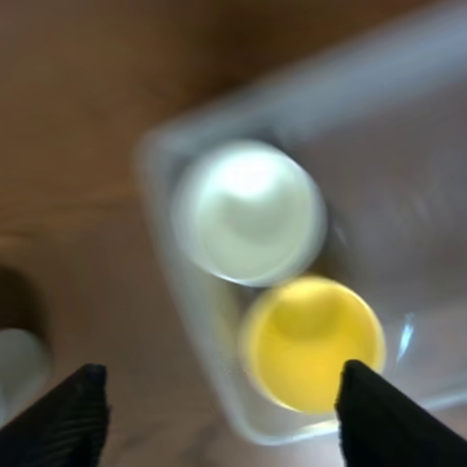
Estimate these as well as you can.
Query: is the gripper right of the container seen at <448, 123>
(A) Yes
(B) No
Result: (B)
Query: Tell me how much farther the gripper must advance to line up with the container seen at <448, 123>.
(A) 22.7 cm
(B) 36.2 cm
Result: (A)
